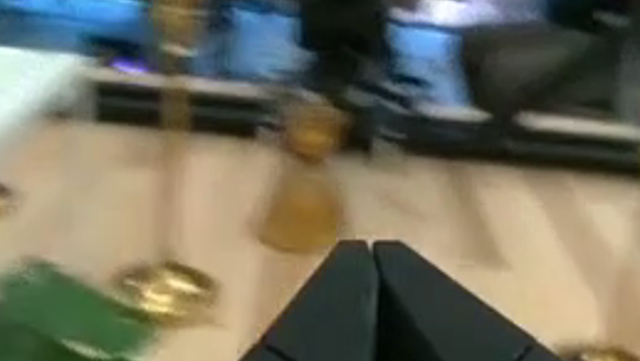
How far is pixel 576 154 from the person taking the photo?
30.89 inches

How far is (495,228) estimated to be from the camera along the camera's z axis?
0.633 meters

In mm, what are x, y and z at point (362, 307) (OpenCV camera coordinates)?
(4, 13, 84)

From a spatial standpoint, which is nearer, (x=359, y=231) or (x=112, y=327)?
(x=112, y=327)

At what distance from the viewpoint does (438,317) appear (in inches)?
3.24

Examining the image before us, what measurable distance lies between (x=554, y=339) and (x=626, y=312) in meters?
0.071

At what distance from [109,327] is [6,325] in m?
0.032

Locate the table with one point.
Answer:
[470,260]

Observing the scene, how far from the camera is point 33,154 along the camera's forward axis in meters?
0.678

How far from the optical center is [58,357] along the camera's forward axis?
0.226m

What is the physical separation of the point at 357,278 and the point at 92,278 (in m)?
0.432

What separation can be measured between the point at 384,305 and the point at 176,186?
574 mm

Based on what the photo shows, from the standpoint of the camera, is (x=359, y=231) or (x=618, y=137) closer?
(x=359, y=231)

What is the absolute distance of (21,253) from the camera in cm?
51.5

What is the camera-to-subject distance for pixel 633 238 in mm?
646

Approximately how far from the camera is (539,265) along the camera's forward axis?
0.583 m

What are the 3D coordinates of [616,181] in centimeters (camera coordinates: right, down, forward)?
(28.3, 0.1, 77.2)

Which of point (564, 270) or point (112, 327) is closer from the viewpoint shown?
point (112, 327)
